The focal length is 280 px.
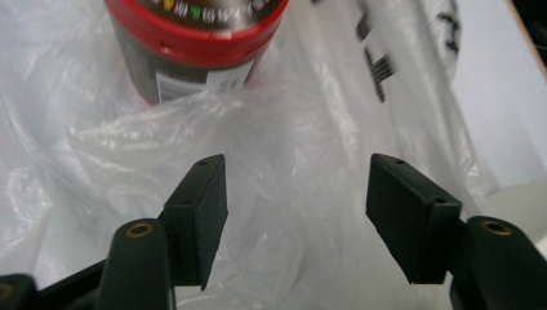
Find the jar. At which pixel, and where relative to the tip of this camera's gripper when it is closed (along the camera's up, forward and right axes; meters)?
(194,44), offset (0.041, -0.026, -0.033)

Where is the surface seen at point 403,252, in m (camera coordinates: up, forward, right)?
(-0.027, 0.078, 0.036)

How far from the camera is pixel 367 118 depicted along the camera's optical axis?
0.624 ft

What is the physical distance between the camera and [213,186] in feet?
0.27

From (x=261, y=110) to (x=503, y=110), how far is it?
220 mm

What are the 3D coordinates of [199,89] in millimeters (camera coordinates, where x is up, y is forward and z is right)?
(26, 114, -30)

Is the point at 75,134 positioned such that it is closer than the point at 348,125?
Yes

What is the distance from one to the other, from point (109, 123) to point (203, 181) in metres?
0.09

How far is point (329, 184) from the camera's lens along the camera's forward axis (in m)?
0.17

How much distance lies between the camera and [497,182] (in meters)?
0.22

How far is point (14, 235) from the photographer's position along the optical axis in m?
0.12

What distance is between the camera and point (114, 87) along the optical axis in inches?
5.54

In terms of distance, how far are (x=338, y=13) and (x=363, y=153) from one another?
100 mm

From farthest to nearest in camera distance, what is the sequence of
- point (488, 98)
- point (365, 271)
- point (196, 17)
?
1. point (488, 98)
2. point (365, 271)
3. point (196, 17)

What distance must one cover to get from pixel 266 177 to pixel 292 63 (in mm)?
75

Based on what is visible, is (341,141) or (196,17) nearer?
(196,17)

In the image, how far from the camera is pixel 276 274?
0.15 metres

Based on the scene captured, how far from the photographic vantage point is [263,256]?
0.486ft
